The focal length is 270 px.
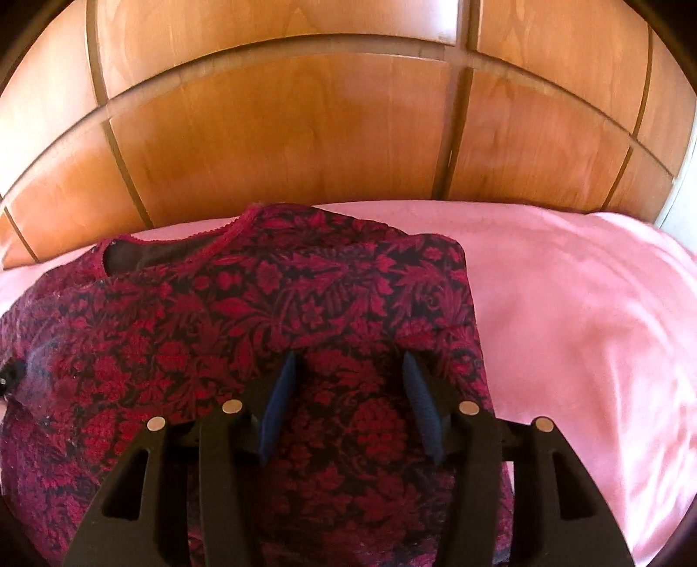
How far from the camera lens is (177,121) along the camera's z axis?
0.214m

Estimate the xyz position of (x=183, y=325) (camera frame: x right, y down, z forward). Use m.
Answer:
(-0.082, 0.015, 0.114)

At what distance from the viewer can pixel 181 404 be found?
9.7 centimetres

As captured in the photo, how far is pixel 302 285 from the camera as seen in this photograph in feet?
0.397

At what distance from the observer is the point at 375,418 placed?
0.325 feet

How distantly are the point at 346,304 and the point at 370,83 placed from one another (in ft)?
0.816

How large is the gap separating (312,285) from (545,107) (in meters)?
0.386

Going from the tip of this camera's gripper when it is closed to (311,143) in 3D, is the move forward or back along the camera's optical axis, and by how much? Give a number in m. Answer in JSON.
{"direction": "forward", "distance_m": 0.143}

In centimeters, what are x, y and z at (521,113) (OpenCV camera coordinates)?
(22.3, -23.5, 23.9)

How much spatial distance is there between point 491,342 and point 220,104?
332mm

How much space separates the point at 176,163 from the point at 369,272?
298 millimetres

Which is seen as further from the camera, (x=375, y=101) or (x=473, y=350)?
(x=375, y=101)

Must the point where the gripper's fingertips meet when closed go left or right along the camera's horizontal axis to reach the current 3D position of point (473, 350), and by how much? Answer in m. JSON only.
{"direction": "right", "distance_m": 0.053}

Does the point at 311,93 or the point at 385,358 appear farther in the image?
the point at 311,93

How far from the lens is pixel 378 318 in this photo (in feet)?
0.388

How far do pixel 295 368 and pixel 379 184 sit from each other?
279 mm

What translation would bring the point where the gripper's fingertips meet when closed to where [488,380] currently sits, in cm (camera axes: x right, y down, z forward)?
(7.5, 1.1, 0.1)

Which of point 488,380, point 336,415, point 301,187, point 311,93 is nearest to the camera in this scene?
point 336,415

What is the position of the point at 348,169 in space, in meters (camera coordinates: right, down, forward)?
(-0.003, -0.151, 0.303)

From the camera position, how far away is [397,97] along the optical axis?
23.5cm

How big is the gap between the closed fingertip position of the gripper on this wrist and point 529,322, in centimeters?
12.4

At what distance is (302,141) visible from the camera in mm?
269

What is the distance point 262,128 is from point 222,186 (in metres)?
0.094

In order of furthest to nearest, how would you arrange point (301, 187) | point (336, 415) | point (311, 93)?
point (301, 187), point (311, 93), point (336, 415)

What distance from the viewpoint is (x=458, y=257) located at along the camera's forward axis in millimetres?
127

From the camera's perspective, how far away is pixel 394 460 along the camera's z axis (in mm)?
90

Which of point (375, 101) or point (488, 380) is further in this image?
point (375, 101)
